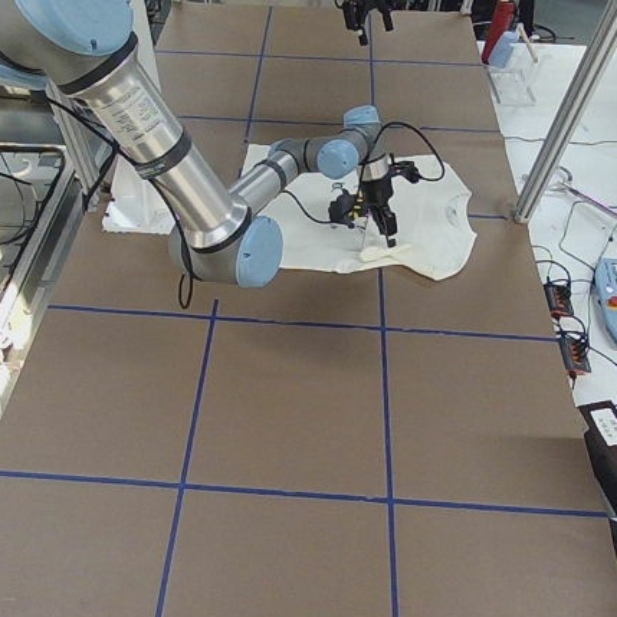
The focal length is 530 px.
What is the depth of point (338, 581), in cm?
92.5
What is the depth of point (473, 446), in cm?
107.0
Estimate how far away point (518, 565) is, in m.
0.94
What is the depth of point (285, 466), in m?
1.04
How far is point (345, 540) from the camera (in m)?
0.96
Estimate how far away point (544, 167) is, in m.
1.28
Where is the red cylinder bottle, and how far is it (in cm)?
(502, 22), 197.2 cm
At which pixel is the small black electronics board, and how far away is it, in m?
(558, 295), 1.373 m
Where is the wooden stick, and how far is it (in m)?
(519, 26), 1.943 m
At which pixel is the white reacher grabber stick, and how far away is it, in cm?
(561, 177), 170.9 cm
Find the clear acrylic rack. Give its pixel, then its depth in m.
(512, 68), 1.933 m
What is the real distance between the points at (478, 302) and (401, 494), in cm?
52.9
